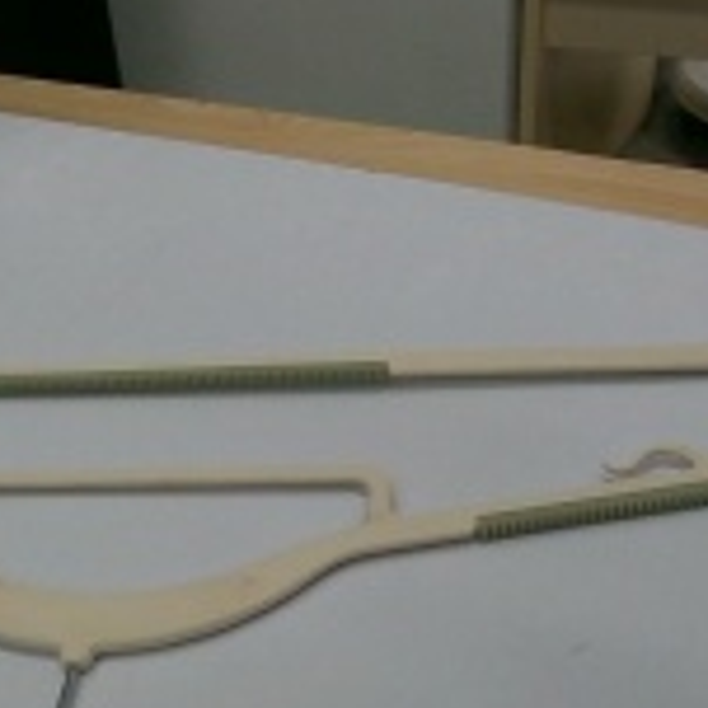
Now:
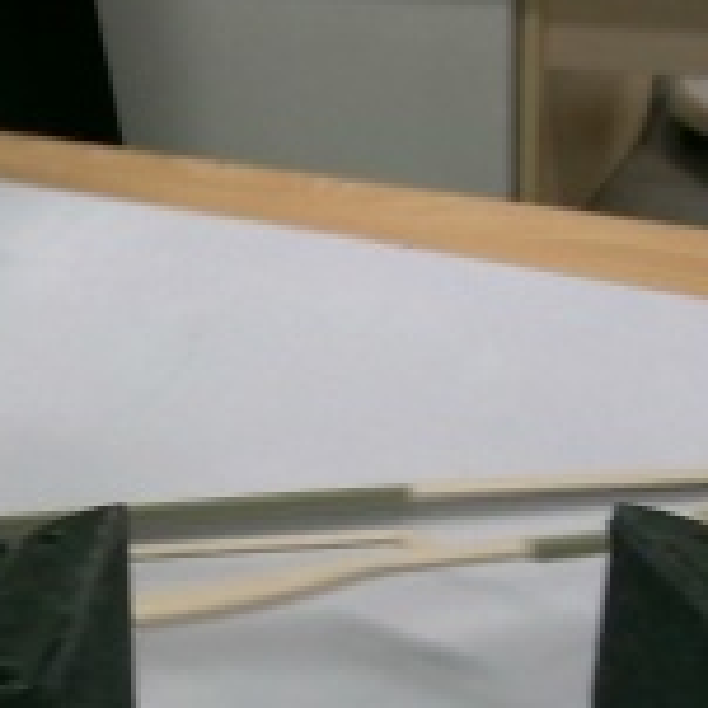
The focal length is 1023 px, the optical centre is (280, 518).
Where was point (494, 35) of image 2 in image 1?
[495, 10]
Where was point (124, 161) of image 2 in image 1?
[108, 99]
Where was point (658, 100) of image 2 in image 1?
[660, 89]
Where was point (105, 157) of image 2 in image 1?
[91, 95]
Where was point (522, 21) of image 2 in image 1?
out of view
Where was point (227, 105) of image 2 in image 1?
[230, 78]
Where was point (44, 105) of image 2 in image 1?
[47, 71]
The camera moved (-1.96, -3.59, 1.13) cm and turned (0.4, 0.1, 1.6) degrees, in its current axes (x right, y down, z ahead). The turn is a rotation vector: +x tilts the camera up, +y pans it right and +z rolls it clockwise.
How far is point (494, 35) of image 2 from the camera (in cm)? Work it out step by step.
Match in image 1: (495, 10)
Lens distortion: small
Without the rotation = (495, 10) rotated by (-0.4, -0.1, -1.6) degrees = (478, 13)
Shift in y = 13 - 35 = -22 px
Pixels from centre = 13 - 518 = -505 px
Depth = (focal length · move down - pixels from centre · move ahead) / shift = (1023 · (-3.59) - (-505) · 1.13) / (-22) = (-3672.57 - (-570.65)) / (-22) = -3101.92 / (-22) = 141.0 cm
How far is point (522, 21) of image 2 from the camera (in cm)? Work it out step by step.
Match in image 1: out of view, so can't triangulate
Estimated depth ≈ 137.8 cm
